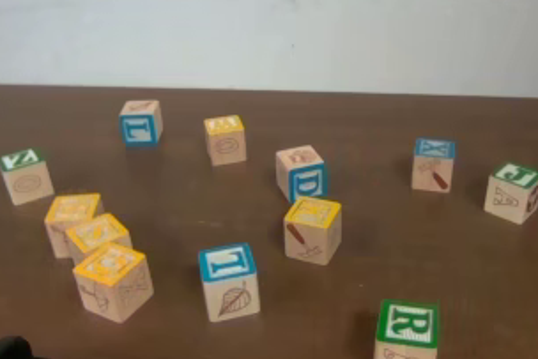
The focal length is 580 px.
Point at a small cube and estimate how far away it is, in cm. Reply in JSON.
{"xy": [514, 191], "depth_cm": 40.6}
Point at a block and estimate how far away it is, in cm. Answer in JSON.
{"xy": [407, 329], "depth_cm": 28.7}
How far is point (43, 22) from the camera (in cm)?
61.7
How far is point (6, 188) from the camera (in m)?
0.464
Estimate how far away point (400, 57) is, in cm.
60.0
